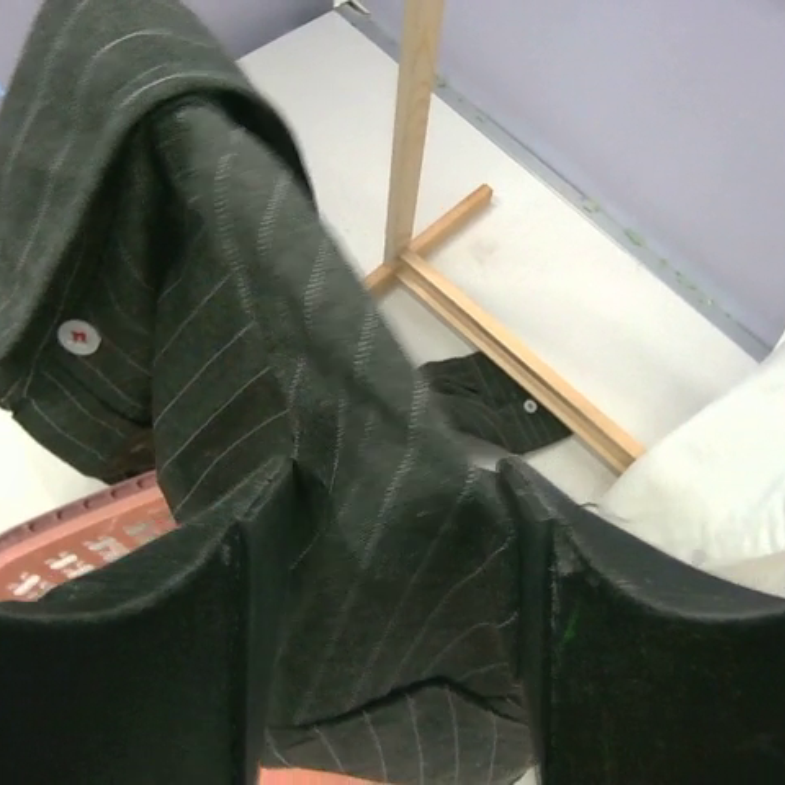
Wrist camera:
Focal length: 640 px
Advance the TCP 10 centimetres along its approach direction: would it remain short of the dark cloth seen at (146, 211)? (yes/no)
No
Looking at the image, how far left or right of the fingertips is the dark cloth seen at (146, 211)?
Left by 6.3 centimetres
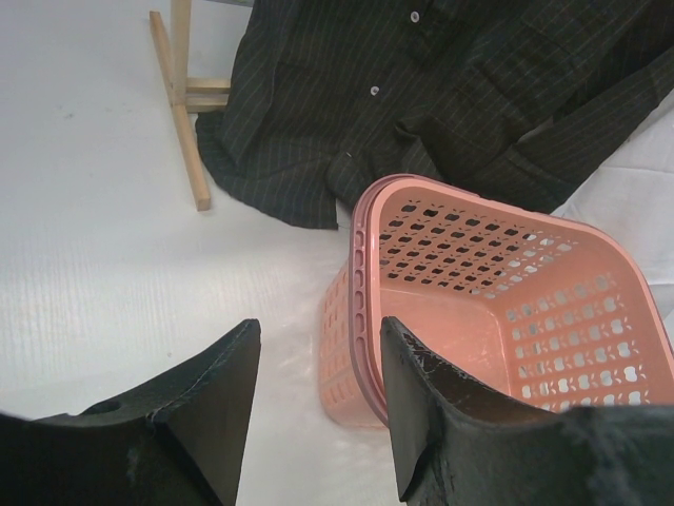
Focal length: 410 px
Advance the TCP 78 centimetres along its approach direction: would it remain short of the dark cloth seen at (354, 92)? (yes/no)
No
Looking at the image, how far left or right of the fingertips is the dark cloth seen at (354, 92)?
Right by 2.7 centimetres
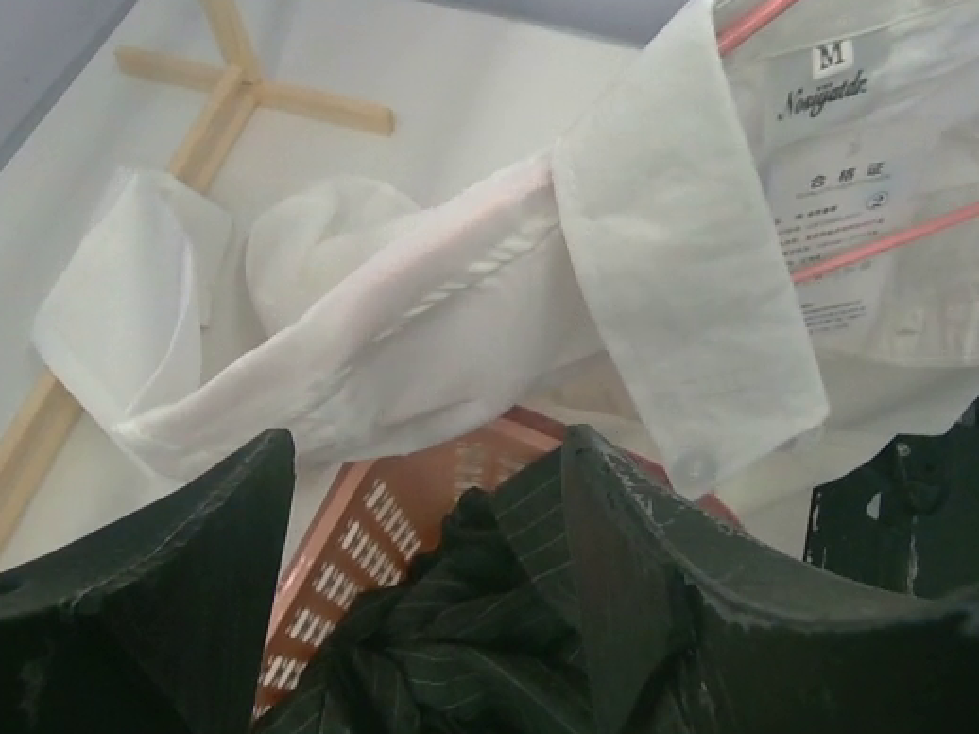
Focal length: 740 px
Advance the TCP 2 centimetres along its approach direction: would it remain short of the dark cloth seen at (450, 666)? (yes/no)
Yes
